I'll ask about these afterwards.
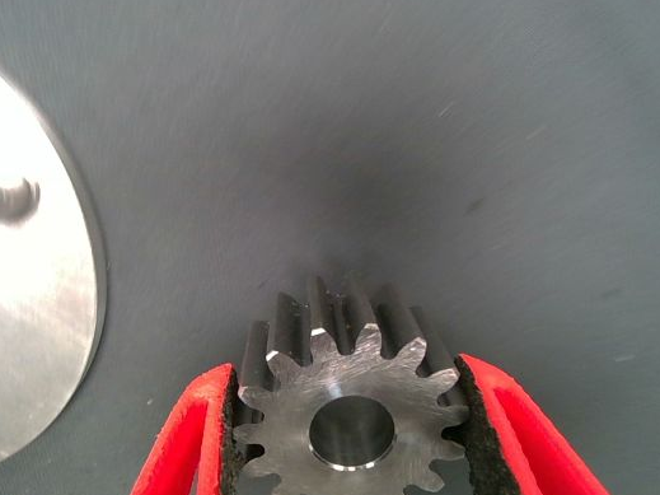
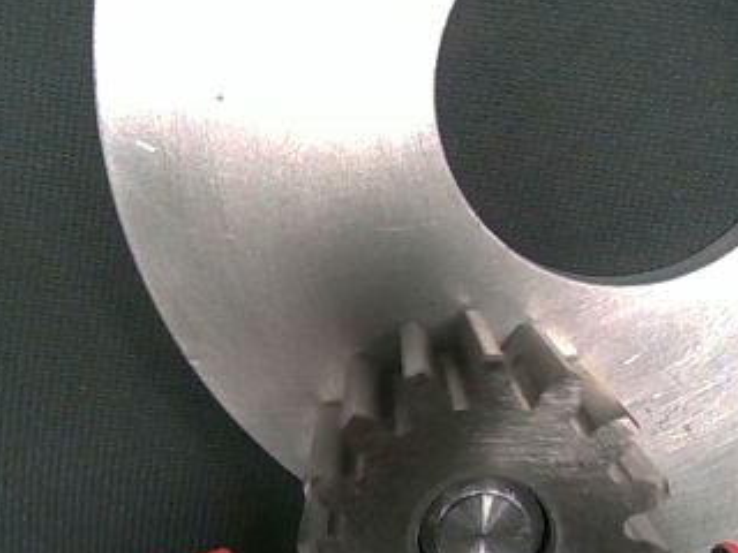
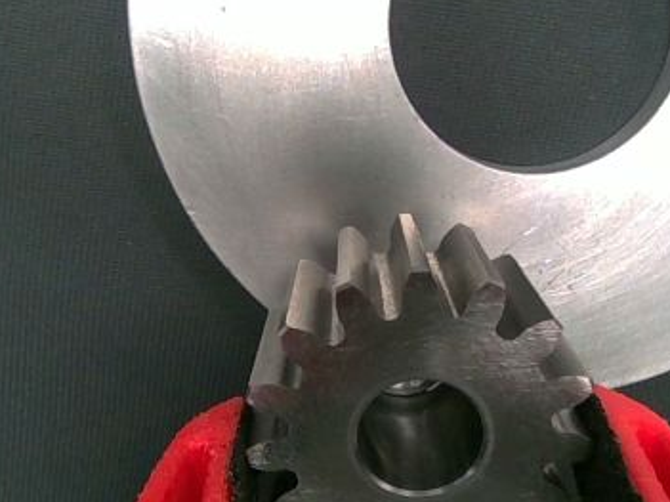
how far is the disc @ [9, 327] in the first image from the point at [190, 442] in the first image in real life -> 7.8cm.
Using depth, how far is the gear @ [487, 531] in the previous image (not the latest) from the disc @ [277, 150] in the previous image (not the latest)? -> 5.4cm.
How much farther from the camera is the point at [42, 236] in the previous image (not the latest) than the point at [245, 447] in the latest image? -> 4.0cm.
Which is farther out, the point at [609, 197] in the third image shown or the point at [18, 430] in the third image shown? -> The point at [18, 430] in the third image shown.
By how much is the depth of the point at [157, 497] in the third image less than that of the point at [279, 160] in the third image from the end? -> 4.4cm.
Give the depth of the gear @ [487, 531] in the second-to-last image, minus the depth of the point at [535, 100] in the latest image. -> -3.3cm.
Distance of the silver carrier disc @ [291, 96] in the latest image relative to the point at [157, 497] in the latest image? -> 7.1cm.
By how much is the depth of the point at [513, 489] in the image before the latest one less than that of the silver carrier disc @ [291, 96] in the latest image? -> 2.8cm.
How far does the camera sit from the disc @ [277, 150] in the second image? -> 11.6cm.
